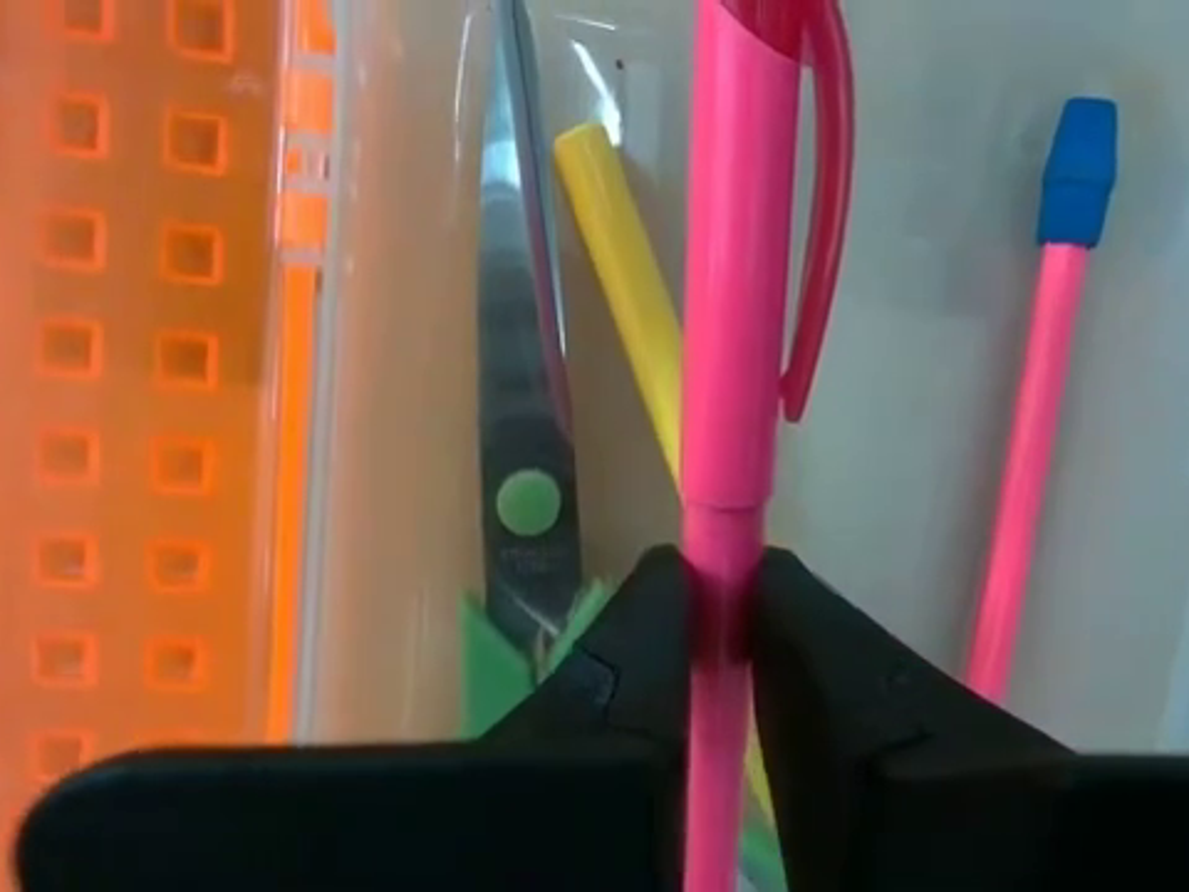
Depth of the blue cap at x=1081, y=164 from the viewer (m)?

0.134

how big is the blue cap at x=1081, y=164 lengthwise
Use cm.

2.5

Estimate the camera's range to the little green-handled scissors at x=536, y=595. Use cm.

13.2

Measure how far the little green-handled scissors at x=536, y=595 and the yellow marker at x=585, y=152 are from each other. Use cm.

7.1

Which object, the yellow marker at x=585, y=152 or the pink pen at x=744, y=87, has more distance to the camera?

yellow marker

